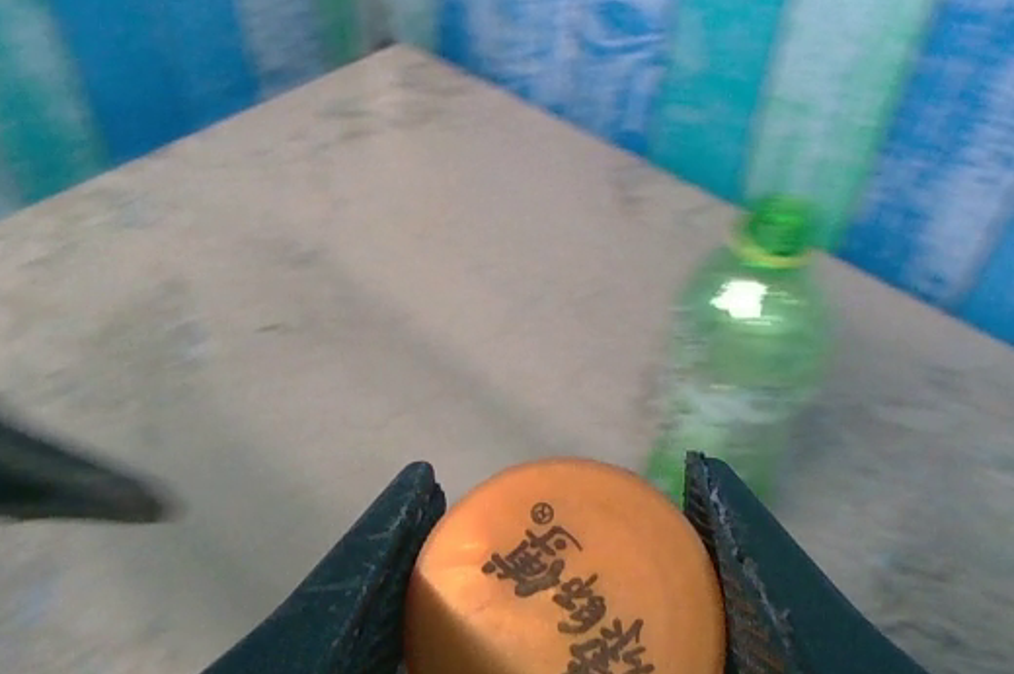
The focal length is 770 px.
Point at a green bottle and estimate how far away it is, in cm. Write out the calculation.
Position in the image: (751, 341)
Edge pixels: (672, 337), (823, 365)
Apparent size = sqrt((823 - 672)^2 + (365 - 337)^2) = 154 px
Actual size: about 6.2 cm
Depth = focal length * actual size / apparent size = 770 * 6.2 / 154 = 31.0 cm
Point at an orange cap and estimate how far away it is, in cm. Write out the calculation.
Position in the image: (564, 595)
Edge pixels: (410, 585), (718, 585)
Apparent size = 718 - 410 = 308 px
Actual size: about 2.9 cm
Depth = focal length * actual size / apparent size = 770 * 2.9 / 308 = 7.2 cm
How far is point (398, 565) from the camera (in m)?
0.07
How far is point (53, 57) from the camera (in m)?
0.63
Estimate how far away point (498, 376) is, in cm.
49.9
